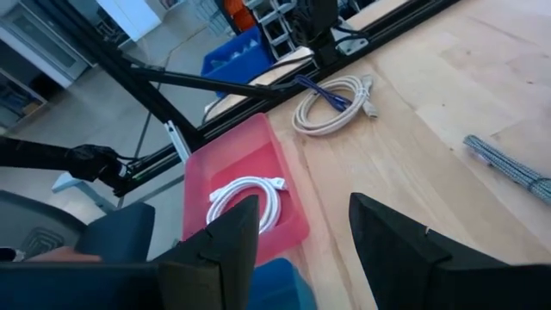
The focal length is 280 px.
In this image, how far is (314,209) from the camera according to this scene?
0.42 meters

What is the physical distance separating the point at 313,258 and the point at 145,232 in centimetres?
96.9

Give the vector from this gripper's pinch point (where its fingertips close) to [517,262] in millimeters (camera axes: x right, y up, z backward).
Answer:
(223, -83, -155)

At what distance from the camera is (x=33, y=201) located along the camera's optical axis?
1226 millimetres

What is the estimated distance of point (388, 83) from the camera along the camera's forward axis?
502mm

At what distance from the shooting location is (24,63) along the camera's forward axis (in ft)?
16.59

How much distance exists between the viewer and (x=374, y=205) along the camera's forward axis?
91 millimetres

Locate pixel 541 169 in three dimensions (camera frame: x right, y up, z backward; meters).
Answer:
(0.292, -0.013, -0.301)

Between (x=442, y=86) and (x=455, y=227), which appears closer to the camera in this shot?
(x=455, y=227)

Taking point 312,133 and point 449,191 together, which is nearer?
point 449,191

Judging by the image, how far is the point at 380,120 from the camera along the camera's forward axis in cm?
45.8

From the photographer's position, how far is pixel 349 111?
1.562 feet

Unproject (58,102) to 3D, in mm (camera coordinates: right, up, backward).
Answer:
(-4216, 1045, -5268)

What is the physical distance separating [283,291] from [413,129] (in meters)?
0.30

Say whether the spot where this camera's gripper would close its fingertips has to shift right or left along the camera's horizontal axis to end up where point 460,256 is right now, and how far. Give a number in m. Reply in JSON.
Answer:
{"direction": "right", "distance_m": 0.029}

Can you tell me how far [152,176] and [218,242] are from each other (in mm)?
721

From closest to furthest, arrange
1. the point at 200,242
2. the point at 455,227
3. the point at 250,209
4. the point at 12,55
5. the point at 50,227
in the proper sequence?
the point at 200,242 < the point at 250,209 < the point at 455,227 < the point at 50,227 < the point at 12,55

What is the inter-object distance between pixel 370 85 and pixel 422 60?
9.8 centimetres

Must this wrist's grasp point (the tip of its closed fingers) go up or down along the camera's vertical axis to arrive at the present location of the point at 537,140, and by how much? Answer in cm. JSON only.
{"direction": "up", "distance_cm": 3.8}

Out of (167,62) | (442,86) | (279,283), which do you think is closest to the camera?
(279,283)

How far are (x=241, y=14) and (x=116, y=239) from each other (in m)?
2.13

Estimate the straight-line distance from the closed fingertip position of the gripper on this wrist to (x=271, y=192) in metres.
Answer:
0.35

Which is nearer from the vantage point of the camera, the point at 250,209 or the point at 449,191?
the point at 250,209

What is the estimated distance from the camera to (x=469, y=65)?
1.428ft

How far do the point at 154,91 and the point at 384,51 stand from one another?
1.583 ft

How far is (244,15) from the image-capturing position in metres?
2.47

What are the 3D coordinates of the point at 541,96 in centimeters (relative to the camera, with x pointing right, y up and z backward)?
(33.9, 7.8, -34.9)
